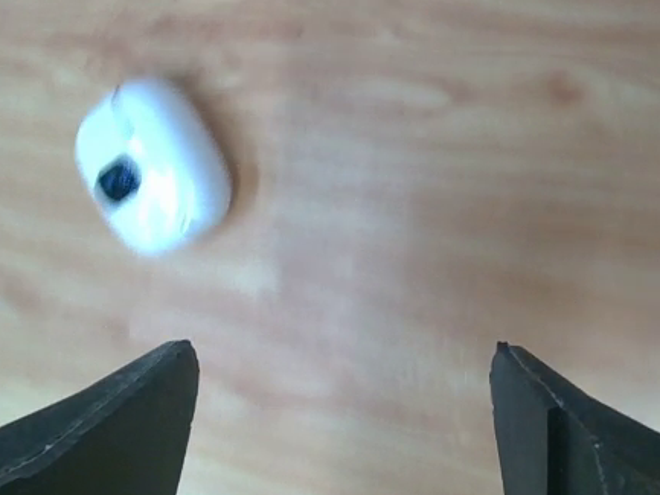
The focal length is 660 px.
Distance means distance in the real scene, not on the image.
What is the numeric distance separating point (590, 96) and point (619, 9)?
22mm

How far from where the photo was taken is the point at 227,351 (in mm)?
241

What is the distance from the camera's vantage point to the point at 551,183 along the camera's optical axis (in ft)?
0.603

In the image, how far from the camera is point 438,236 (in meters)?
0.200

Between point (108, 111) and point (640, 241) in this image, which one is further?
point (108, 111)

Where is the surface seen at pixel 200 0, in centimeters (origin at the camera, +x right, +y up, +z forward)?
(-4.0, 7.8, 21.3)

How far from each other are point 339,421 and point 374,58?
122 mm

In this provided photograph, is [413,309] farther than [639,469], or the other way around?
[413,309]

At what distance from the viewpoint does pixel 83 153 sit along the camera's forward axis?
0.218 metres

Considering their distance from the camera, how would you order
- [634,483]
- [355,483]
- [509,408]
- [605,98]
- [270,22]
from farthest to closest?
1. [355,483]
2. [270,22]
3. [605,98]
4. [509,408]
5. [634,483]

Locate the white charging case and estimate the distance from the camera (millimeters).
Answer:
(151, 171), 205 millimeters

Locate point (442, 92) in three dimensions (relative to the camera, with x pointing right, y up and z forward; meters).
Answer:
(0.033, 0.045, 0.190)

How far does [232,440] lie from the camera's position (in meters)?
0.250

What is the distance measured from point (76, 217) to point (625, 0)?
0.199 metres

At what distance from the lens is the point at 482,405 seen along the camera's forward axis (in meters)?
0.207

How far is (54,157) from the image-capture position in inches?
9.87

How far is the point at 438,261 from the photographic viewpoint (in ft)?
0.663
